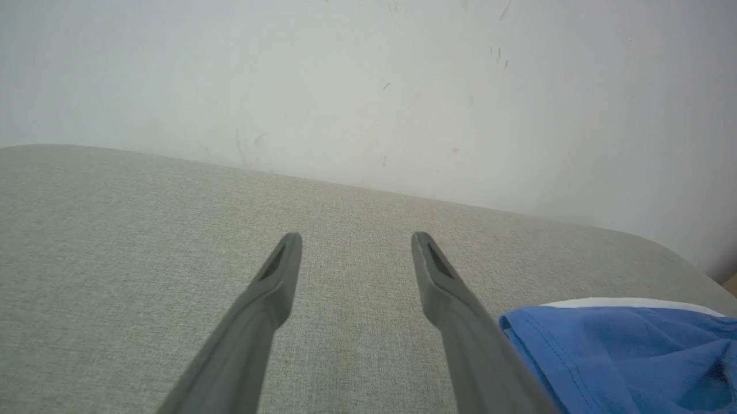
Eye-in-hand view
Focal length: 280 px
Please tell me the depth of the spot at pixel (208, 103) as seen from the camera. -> Roughly 46.5 centimetres.
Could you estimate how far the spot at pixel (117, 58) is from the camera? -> Roughly 42.1 centimetres.
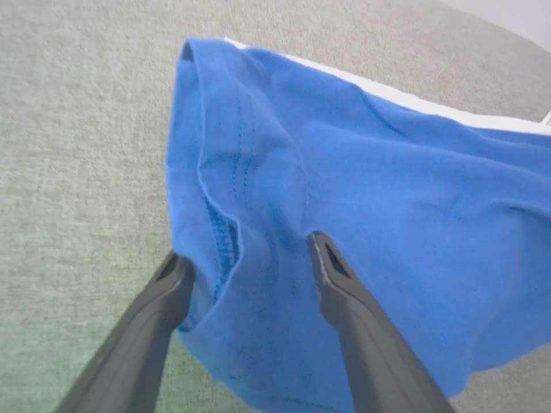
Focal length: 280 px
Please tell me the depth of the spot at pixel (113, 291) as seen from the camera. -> Roughly 10.4 centimetres.
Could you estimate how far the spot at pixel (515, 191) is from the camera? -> Roughly 14.3 centimetres.
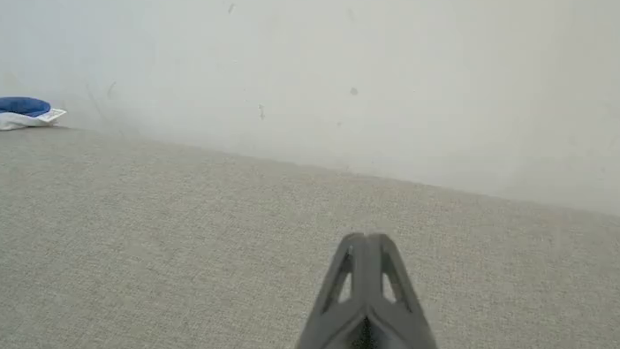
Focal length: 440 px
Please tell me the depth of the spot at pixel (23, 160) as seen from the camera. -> Roughly 45.5 centimetres.
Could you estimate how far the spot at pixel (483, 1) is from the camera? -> Roughly 44.5 centimetres.
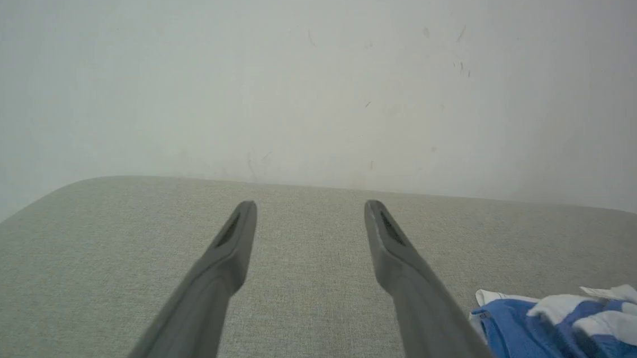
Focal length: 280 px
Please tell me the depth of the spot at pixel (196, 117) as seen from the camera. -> Roughly 56.9 centimetres.
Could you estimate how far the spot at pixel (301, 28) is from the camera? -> Roughly 48.9 centimetres.
